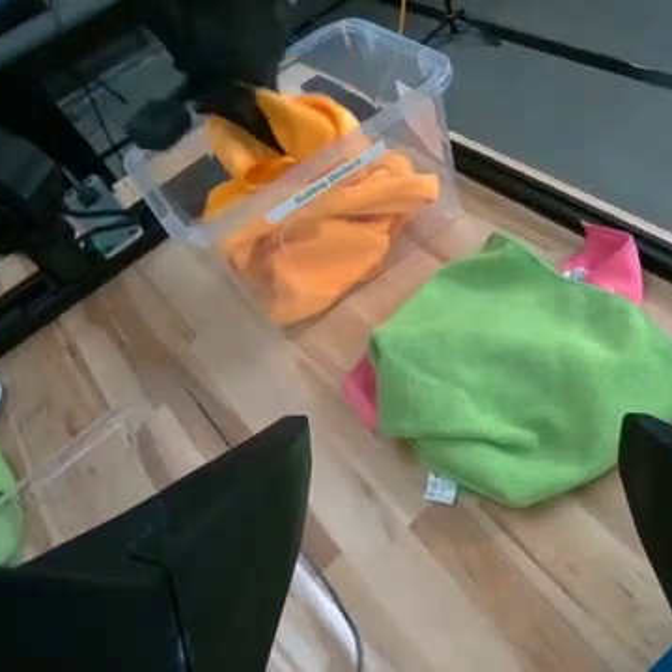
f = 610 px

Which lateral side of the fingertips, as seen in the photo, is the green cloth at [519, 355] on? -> Right
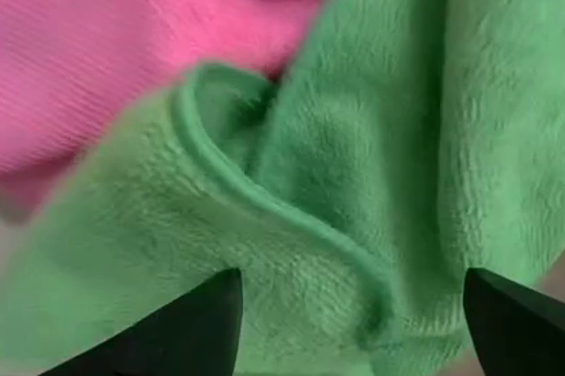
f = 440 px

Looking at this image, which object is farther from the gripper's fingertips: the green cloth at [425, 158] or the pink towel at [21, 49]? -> The pink towel
